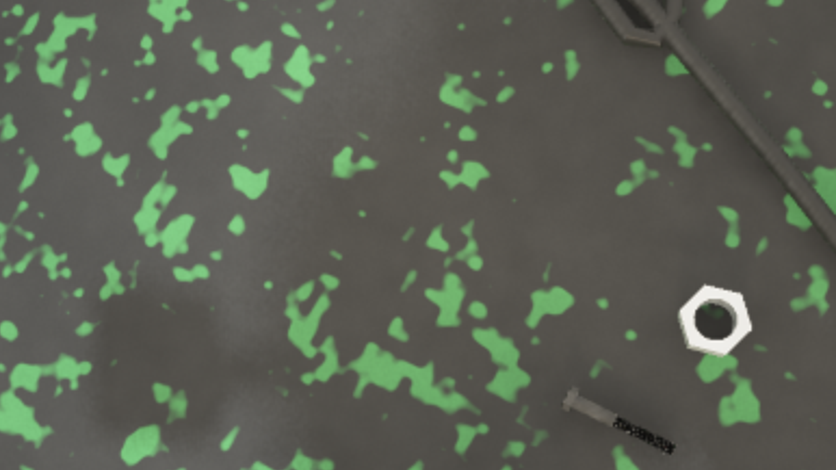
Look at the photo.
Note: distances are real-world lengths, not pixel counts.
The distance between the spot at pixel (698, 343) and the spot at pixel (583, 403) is 0.027 metres.
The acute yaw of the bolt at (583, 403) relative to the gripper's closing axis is 27 degrees.
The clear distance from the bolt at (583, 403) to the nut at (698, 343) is 0.019 metres.
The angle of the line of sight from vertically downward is 18 degrees.
